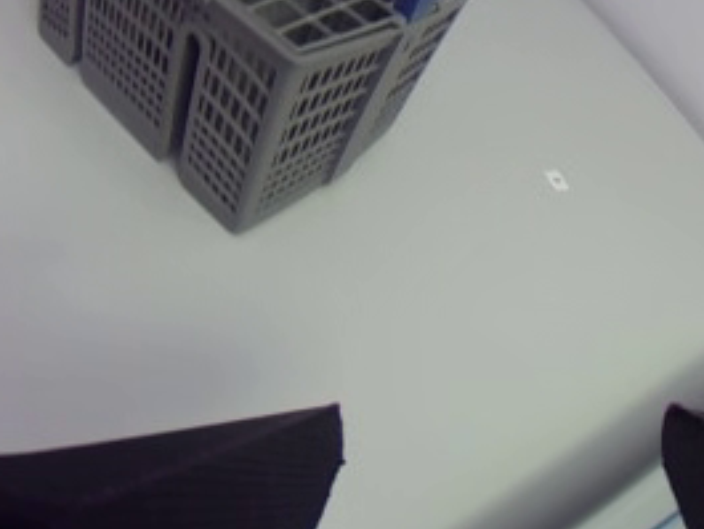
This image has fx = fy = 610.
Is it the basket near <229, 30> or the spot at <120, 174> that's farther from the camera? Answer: The spot at <120, 174>
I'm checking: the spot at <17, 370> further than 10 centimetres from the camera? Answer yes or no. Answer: Yes
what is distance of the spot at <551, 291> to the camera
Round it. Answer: 36 centimetres
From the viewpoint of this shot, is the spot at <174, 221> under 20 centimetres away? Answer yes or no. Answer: No
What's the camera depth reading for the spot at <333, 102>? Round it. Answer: 27 centimetres
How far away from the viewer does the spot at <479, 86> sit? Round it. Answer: 45 centimetres
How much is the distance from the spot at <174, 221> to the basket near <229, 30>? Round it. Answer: 11 centimetres
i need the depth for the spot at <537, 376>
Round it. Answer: 32 centimetres
